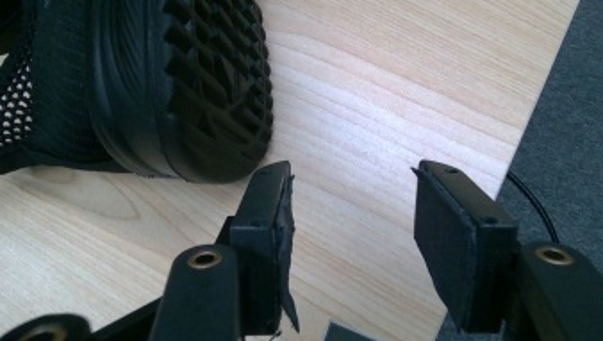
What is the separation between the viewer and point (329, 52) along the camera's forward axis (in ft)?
0.689

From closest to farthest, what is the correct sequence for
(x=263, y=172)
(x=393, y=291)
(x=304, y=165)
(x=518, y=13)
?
(x=263, y=172) < (x=393, y=291) < (x=304, y=165) < (x=518, y=13)

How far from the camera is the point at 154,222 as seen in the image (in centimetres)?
18.4

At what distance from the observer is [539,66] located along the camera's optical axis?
0.657ft

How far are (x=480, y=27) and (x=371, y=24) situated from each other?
0.061 m

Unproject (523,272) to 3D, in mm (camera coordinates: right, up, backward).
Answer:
(39, -18, -65)

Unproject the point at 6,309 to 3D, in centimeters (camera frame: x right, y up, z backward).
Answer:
(-12.8, -6.1, -17.5)

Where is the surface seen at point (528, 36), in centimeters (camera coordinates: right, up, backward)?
(12.7, 7.4, -20.7)

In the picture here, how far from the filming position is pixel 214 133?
14.0 cm

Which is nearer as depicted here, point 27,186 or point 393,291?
point 393,291

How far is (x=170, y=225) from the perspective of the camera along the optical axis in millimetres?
183

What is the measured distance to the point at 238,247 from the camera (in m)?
0.074

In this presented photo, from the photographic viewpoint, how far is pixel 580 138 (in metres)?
0.867

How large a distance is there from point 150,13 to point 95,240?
4.48 inches

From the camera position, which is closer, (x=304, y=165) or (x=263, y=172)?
(x=263, y=172)

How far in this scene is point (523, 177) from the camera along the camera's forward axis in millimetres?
848

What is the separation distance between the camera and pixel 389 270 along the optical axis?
17.1 cm

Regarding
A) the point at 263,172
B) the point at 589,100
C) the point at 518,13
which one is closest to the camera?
the point at 263,172

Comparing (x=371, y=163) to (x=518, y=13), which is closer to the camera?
(x=371, y=163)

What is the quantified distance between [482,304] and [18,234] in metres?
0.201

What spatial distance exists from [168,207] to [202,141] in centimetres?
6.6

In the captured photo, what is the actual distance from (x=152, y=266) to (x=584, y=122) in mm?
1030

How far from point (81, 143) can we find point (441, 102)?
163 millimetres
